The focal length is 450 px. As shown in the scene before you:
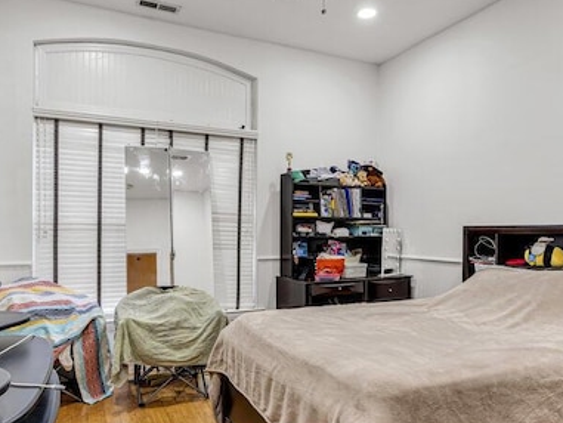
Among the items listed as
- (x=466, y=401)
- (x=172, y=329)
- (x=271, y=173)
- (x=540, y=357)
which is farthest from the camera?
(x=271, y=173)

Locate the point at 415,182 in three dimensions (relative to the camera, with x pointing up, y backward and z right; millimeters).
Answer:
(284, -4551, 1365)

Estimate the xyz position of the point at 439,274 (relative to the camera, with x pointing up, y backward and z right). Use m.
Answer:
(-0.60, -4.18, 1.49)

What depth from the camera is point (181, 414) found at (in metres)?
2.97

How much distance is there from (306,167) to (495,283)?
2366 millimetres

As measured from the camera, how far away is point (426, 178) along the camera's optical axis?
174 inches

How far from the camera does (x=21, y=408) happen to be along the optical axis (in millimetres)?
966

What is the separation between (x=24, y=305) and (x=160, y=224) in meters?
1.33

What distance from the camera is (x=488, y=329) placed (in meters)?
2.47

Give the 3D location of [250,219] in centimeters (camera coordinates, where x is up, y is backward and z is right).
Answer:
(-9, -447, -31)

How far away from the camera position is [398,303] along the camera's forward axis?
3.06 m

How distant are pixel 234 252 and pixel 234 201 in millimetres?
498

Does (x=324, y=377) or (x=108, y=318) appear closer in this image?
(x=324, y=377)

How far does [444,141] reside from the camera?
425cm

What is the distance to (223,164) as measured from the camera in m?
4.39

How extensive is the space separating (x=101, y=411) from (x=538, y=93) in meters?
3.91

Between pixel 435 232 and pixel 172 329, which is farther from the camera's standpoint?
pixel 435 232

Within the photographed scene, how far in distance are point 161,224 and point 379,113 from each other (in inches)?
108

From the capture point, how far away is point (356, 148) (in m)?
5.01

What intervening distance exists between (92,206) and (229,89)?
5.67 ft

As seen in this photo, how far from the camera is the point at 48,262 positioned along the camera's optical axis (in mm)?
3698

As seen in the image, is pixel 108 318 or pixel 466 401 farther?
pixel 108 318

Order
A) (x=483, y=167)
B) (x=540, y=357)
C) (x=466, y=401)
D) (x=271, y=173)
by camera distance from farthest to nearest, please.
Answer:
1. (x=271, y=173)
2. (x=483, y=167)
3. (x=540, y=357)
4. (x=466, y=401)
